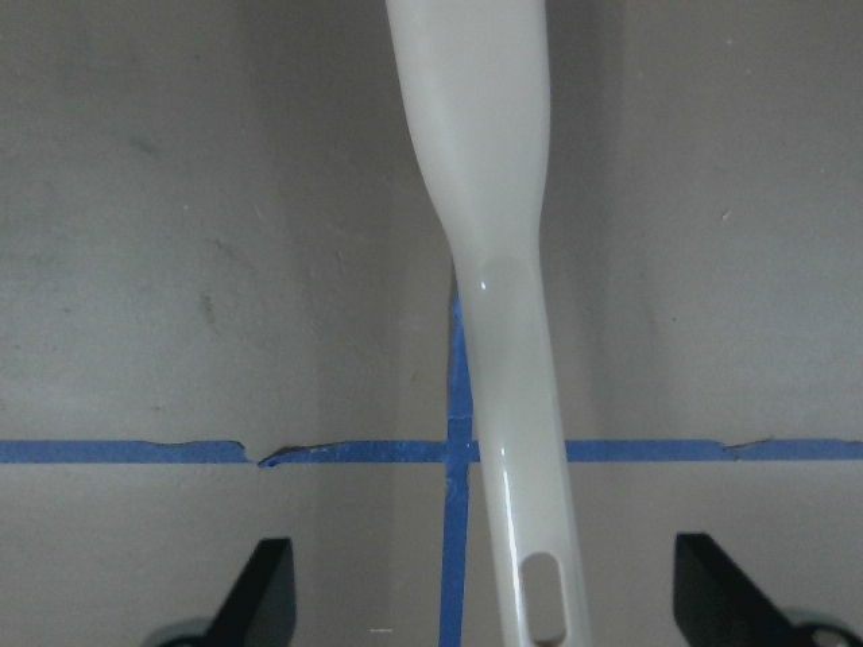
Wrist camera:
Measured from the fingertips, the white handle at column 472, row 57 is 0.127 metres away.
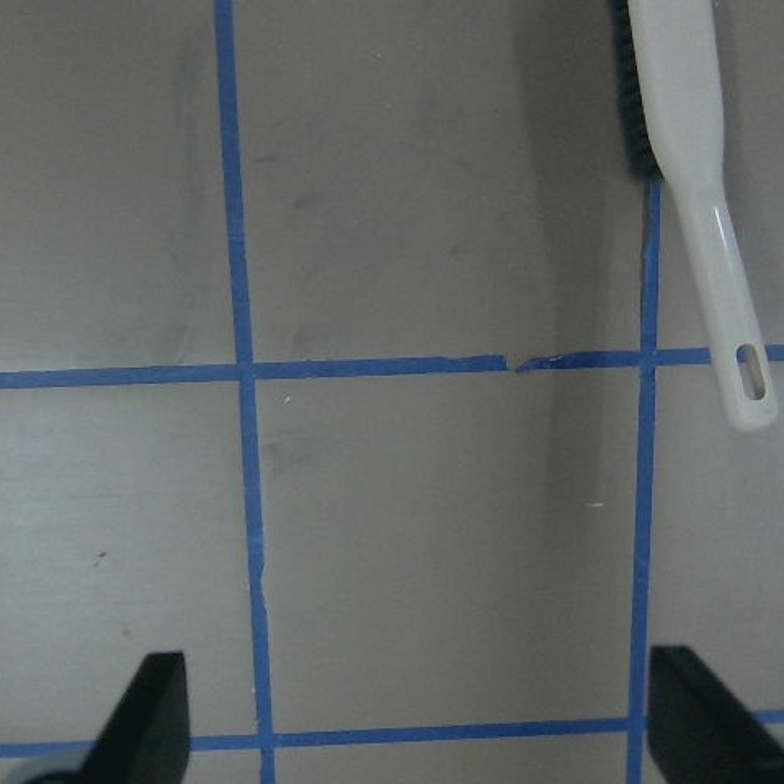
Measured from the fingertips, the handle at column 737, row 351 is 0.288 metres away.
